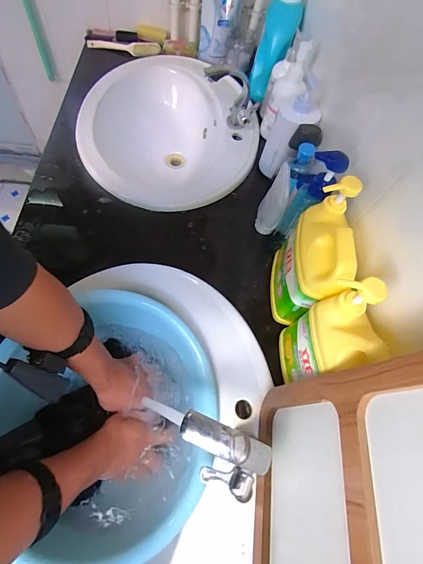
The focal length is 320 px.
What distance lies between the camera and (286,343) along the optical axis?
524 mm

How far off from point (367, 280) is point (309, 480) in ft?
0.795

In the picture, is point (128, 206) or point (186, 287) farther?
point (128, 206)

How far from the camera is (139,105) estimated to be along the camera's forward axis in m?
0.862

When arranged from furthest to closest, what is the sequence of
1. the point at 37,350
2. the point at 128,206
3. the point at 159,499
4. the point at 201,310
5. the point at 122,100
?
the point at 122,100, the point at 128,206, the point at 201,310, the point at 159,499, the point at 37,350

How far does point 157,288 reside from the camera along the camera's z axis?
0.580 metres

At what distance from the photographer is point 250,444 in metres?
0.380

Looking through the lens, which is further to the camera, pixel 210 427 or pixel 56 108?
pixel 56 108

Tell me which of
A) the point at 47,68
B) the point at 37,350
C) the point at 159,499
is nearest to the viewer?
the point at 37,350

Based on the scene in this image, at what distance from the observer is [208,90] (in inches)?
33.13

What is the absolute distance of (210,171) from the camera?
84.6cm

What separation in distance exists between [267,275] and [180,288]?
0.591ft

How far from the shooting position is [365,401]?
1.096ft

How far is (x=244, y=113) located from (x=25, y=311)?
0.657 m

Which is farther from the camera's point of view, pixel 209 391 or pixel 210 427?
pixel 209 391

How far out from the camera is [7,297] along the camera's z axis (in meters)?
0.299

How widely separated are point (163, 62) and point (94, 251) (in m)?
0.641

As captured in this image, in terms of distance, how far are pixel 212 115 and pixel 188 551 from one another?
0.868 meters

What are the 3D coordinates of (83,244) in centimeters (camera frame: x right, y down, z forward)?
(-25.6, -7.9, 60.8)

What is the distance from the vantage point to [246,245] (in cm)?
68.1

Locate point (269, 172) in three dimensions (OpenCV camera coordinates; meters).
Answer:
(0.130, -0.260, 0.729)

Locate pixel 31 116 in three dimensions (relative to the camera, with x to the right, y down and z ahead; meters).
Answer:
(-0.796, -0.737, 1.276)

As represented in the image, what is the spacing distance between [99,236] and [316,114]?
48.4 centimetres
